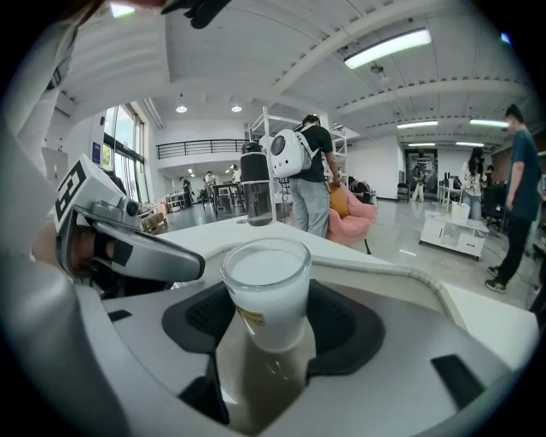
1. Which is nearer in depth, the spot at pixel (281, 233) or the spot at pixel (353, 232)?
The spot at pixel (281, 233) is closer to the camera.
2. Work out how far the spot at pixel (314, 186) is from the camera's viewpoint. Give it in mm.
Approximately 1084 millimetres.
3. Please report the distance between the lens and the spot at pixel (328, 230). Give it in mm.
Depth: 1250 millimetres.
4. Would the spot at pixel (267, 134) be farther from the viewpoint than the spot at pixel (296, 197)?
Yes
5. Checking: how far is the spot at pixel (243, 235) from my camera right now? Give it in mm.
Close to 348 millimetres.
